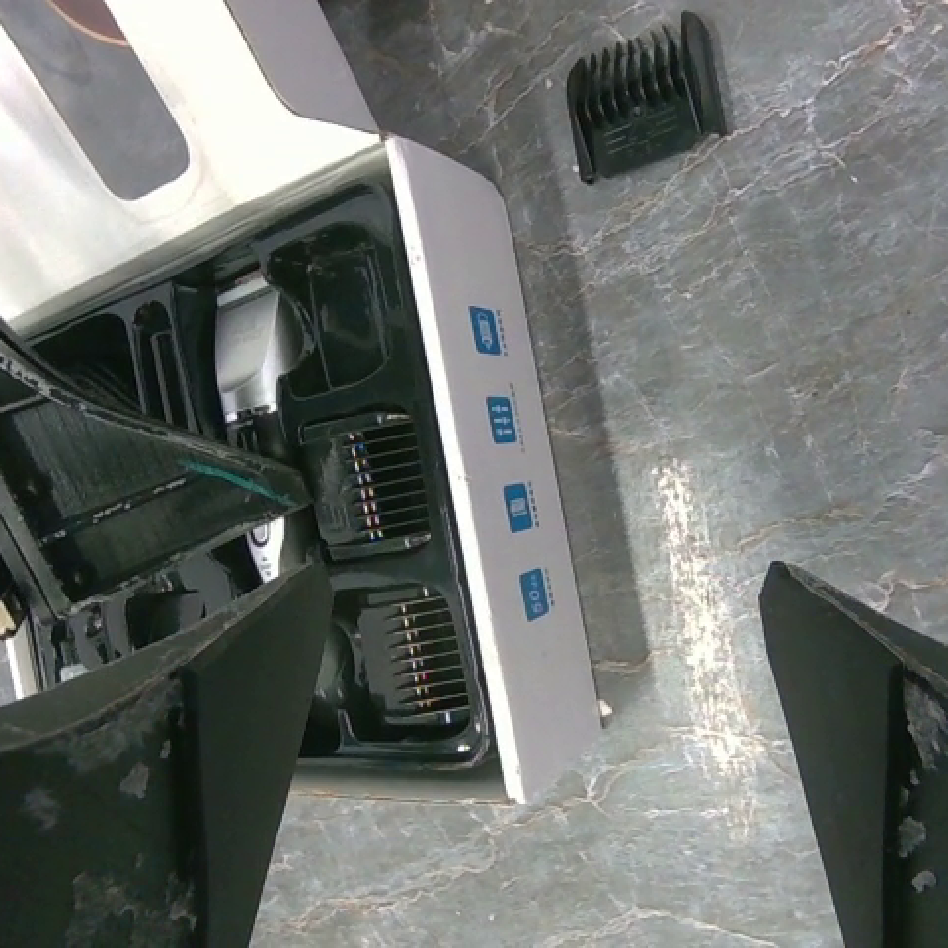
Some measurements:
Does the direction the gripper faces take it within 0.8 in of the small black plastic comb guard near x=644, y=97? No
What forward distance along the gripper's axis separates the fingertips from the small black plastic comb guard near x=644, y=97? 169 mm
